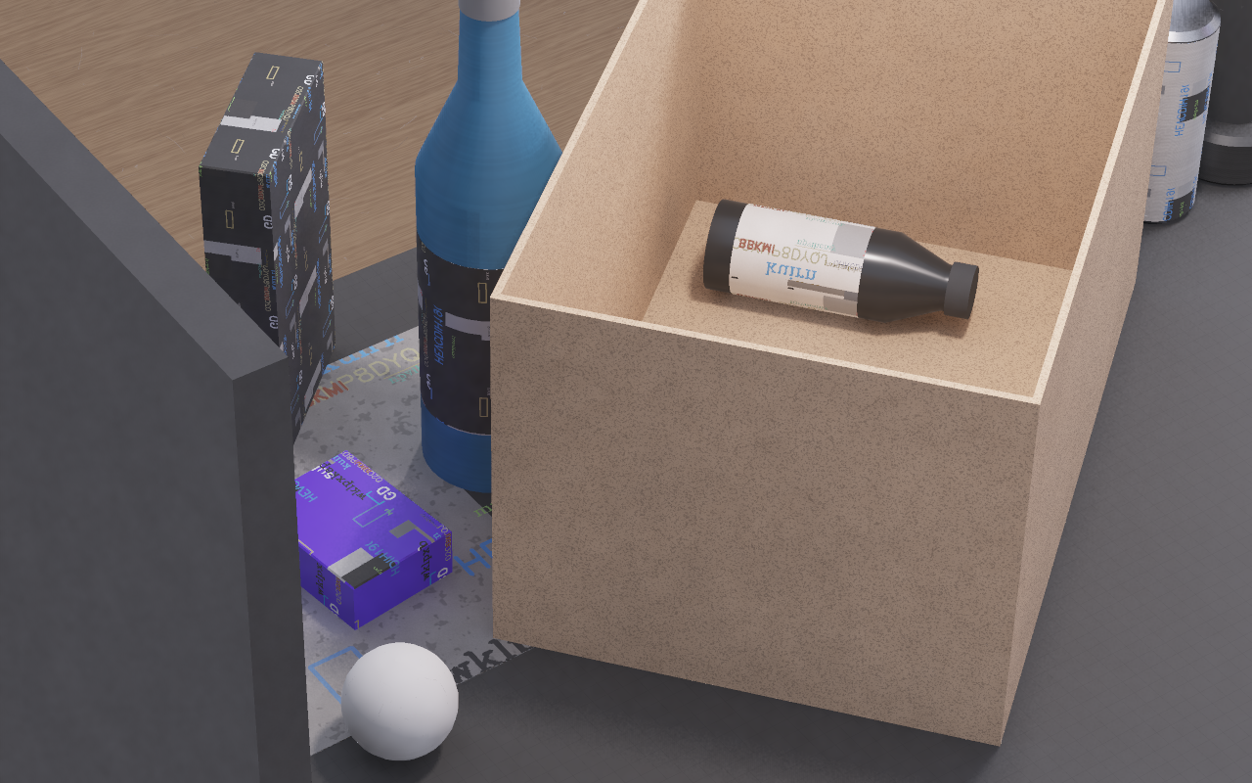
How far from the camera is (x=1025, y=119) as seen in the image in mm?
2037

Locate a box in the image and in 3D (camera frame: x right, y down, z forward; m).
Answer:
(365, 541), at (-0.132, 0.076, 1.873)

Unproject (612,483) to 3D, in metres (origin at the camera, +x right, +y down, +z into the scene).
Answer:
(-0.006, 0.044, 1.774)

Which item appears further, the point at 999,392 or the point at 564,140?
the point at 564,140

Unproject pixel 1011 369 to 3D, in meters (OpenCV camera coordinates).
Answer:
(0.211, -0.012, 2.026)

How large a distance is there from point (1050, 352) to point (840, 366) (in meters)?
0.097

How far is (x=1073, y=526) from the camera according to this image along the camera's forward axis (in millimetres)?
1935

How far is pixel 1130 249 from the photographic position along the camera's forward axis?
2007 mm

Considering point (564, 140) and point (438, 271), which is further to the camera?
point (564, 140)

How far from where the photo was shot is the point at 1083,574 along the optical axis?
1.907 metres

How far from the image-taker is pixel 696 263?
82.37 inches

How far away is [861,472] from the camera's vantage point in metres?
1.725

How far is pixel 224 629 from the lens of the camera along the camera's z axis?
48.38 inches

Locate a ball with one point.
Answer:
(399, 702)

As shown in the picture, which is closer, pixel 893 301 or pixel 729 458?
pixel 729 458

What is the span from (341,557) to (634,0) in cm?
162.1

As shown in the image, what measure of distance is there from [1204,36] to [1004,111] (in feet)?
0.395

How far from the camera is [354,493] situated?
190.0cm

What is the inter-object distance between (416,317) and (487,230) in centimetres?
23.2
